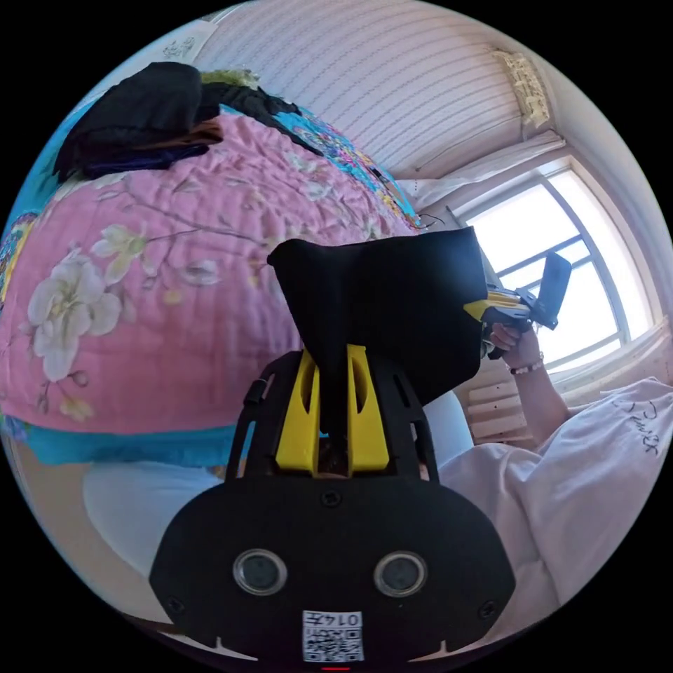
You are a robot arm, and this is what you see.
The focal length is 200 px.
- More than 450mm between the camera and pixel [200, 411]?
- No
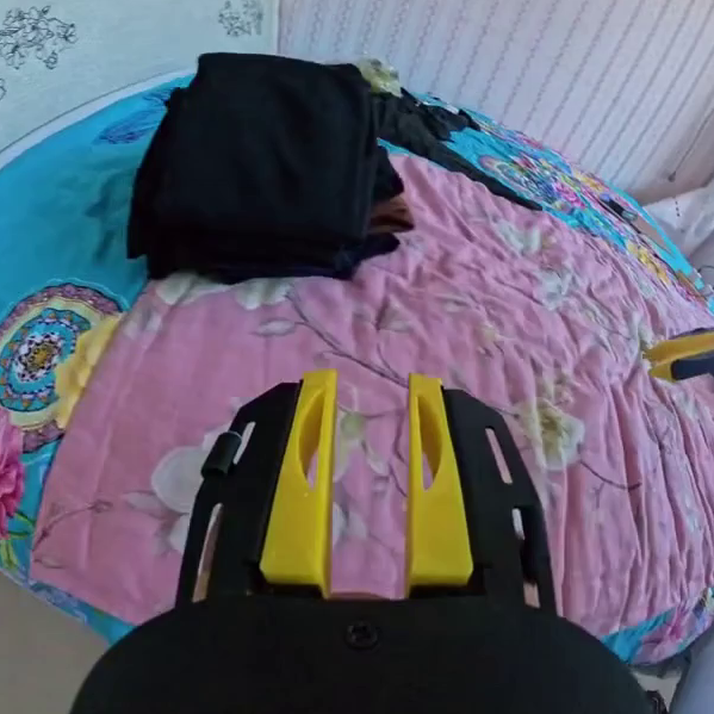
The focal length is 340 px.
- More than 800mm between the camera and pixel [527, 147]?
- Yes
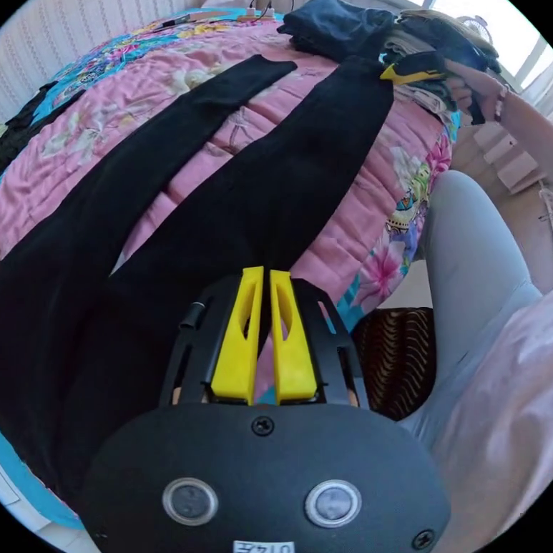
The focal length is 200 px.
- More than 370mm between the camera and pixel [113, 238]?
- No
